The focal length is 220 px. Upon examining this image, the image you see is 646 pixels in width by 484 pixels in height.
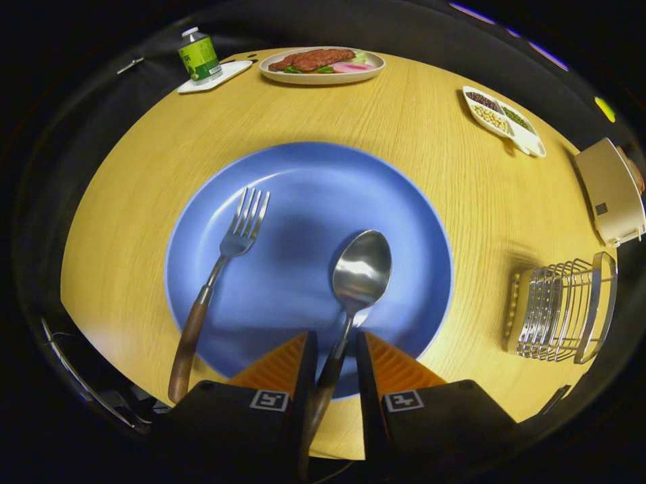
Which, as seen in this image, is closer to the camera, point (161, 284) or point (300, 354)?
point (300, 354)

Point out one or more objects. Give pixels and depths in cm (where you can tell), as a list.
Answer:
- fork (238, 238): 17.2 cm
- spoon (357, 282): 15.3 cm
- white divided dish (505, 120)
- cream box-shaped appliance (611, 193)
- counter (430, 133): 21.1 cm
- blue plate (308, 181): 18.7 cm

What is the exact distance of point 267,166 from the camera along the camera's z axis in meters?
0.180

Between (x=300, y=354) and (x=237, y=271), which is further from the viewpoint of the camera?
(x=237, y=271)

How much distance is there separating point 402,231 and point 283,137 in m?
0.170

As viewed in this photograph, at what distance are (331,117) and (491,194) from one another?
0.681 ft

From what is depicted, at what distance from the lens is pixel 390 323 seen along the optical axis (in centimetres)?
15.0

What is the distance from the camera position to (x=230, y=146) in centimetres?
21.9

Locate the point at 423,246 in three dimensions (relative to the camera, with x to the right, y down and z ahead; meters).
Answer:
(0.077, 0.004, 0.160)

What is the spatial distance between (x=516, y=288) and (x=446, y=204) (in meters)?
0.119

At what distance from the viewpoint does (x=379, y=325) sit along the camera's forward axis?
0.496ft

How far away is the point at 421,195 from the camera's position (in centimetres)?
15.3

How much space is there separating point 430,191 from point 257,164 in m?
0.159

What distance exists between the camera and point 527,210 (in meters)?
0.178

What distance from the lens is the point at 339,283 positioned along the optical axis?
15.5 cm

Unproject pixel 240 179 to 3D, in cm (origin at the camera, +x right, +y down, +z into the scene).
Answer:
(-7.2, -6.2, 17.7)

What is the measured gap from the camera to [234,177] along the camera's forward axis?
0.172 meters

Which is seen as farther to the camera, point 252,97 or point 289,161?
point 252,97
